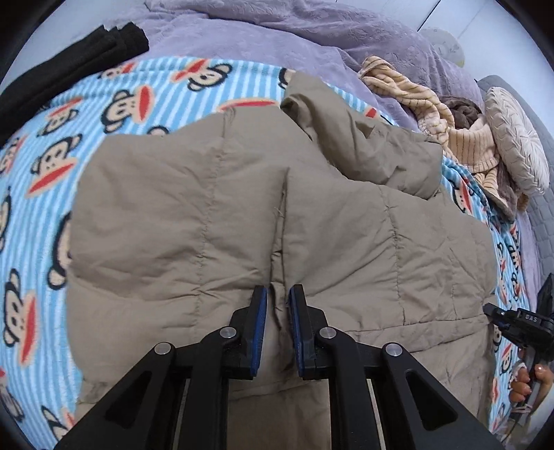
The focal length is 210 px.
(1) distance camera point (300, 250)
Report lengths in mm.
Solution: 129mm
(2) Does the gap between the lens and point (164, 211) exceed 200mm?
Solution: nope
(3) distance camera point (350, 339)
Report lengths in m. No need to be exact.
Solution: 0.07m
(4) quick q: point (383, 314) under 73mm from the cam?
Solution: nope
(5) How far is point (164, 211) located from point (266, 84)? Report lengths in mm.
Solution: 242mm
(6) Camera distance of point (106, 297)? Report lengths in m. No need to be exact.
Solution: 0.09m
